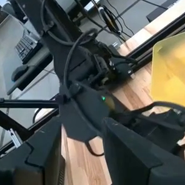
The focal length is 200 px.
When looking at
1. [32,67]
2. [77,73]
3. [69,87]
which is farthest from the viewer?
[32,67]

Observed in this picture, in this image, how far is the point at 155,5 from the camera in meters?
2.458

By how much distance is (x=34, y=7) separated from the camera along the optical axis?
32.9cm

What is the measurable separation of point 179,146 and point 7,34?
17.081 feet

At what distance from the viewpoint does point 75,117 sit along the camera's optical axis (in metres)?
0.244

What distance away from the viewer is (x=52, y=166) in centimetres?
7.5

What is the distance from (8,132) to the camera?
0.662m

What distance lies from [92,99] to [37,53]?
3.096 feet

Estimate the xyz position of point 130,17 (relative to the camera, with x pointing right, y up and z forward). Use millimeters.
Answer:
(467, 933, 2606)

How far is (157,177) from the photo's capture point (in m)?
0.057

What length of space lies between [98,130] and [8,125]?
1.658 feet

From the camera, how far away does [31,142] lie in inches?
2.87

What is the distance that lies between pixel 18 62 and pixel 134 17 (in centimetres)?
185.4

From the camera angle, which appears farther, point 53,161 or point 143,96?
point 143,96

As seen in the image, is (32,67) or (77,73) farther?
(32,67)

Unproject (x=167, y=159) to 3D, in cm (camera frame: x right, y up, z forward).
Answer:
(2.2, -2.1, 6.6)

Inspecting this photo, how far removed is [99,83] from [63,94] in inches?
3.02

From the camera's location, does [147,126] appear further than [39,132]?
Yes

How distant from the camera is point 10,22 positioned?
499.3 cm

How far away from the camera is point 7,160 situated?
6.0 cm

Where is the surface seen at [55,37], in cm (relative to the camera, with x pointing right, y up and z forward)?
(-6.2, 9.1, 32.8)

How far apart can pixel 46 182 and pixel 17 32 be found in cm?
518.9

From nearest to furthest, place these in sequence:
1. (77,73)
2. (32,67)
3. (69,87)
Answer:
(69,87)
(77,73)
(32,67)
